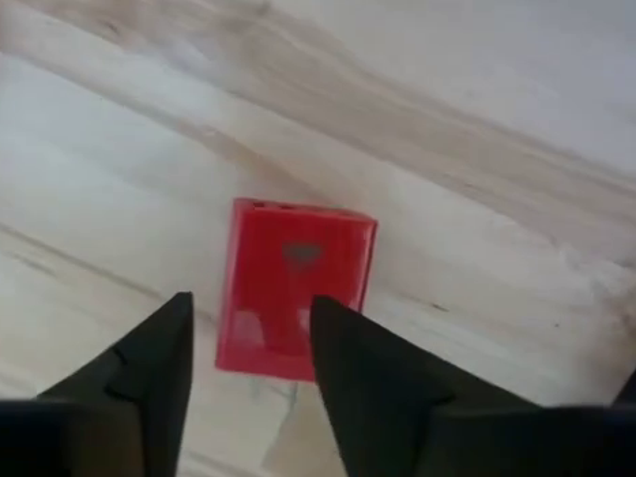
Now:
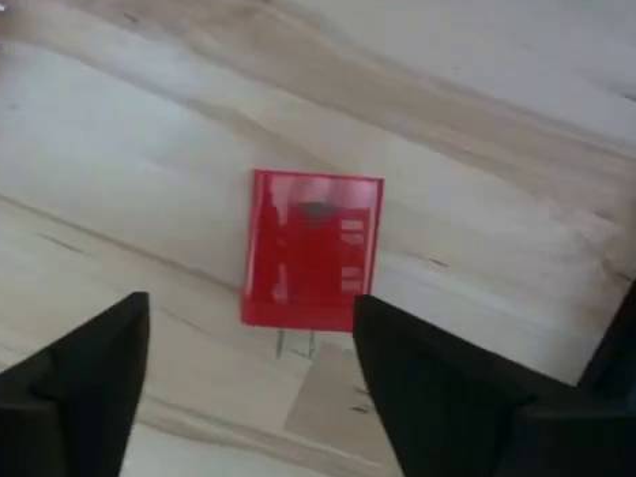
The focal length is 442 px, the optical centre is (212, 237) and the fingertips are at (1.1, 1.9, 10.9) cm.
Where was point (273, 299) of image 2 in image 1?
[251, 343]
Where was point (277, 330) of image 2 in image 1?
[254, 376]
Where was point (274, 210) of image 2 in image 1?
[256, 248]
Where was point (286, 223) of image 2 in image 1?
[268, 264]
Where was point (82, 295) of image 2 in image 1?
[57, 321]
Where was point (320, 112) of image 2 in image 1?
[316, 138]
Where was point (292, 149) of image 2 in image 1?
[282, 176]
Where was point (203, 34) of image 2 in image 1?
[190, 48]
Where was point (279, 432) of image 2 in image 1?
[256, 470]
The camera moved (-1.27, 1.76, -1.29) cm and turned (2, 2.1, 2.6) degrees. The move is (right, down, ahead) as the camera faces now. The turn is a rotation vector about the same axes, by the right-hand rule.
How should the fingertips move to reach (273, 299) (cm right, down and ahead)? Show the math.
Match in image 1: (251, 343)
Lens distortion: small
Without the rotation = (251, 343) rotated by (-2, -2.1, -2.6) degrees = (240, 358)
Shift in y = 358 - 299 = 59 px
Pixels from centre = 358 - 237 = 121 px
Depth = (focal length * move down - pixels from centre * move ahead) / shift = (442 * 1.76 - 121 * (-1.29)) / 59 = (777.92 - (-156.09)) / 59 = 934.01 / 59 = 15.8 cm
Right of the camera = (x - centre x) * depth / focal length = (273 - 212) * 15.8 / 442 = 2.2 cm
Down from the camera = (y - centre y) * depth / focal length = (299 - 237) * 15.8 / 442 = 2.2 cm
Offset = (right, down, depth) - fingertips = (2.2, 2.2, 15.8) - (1.1, 1.9, 10.9) = (1.1, 0.3, 4.9) cm
Is that point where the fingertips would close? no
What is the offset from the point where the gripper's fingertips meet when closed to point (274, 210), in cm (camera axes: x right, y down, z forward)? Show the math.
Match in image 1: (256, 248)
Lens distortion: small
Without the rotation = (256, 248) rotated by (-2, -2.1, -2.6) degrees = (241, 262)
Shift in y = 262 - 210 = 52 px
Pixels from centre = 262 - 237 = 25 px
Depth = (focal length * move down - pixels from centre * move ahead) / shift = (442 * 1.76 - 25 * (-1.29)) / 52 = (777.92 - (-32.25)) / 52 = 810.17 / 52 = 15.6 cm
Right of the camera = (x - centre x) * depth / focal length = (274 - 212) * 15.6 / 442 = 2.2 cm
Down from the camera = (y - centre y) * depth / focal length = (210 - 237) * 15.6 / 442 = -1.0 cm
Offset = (right, down, depth) - fingertips = (2.2, -1.0, 15.6) - (1.1, 1.9, 10.9) = (1.1, -2.9, 4.7) cm
Is that point where the fingertips would close? no
